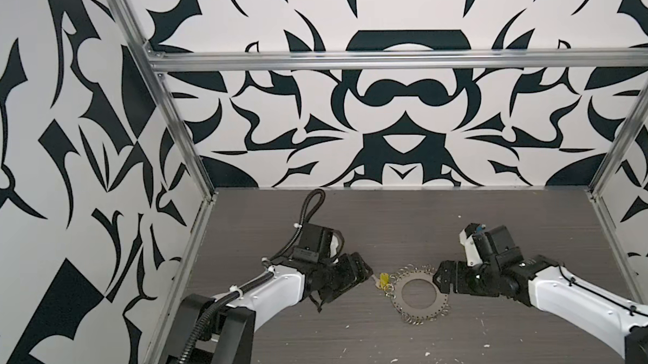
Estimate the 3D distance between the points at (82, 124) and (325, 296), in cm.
55.9
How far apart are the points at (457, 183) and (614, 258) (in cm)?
48.3
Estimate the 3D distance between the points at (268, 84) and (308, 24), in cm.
18.5
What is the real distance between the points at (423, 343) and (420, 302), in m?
0.10
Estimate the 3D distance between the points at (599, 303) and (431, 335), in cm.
45.8
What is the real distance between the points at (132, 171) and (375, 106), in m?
0.59
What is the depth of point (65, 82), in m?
0.72
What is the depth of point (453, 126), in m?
1.12
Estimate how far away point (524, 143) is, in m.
1.16
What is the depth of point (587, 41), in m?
0.94
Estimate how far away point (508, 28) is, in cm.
90.9
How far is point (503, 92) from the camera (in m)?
1.04
